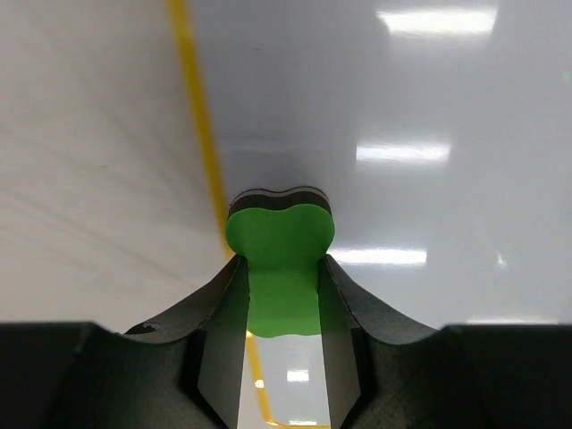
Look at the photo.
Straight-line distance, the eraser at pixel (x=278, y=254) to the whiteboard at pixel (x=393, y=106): 0.070 metres.
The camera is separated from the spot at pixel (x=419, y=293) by 0.180 metres.
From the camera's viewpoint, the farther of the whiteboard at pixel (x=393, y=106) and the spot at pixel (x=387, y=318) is the whiteboard at pixel (x=393, y=106).
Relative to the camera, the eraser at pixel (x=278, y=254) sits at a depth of 0.138 metres.
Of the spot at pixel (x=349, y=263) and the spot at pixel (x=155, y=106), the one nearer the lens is the spot at pixel (x=155, y=106).
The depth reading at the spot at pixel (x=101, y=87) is 0.128 metres.
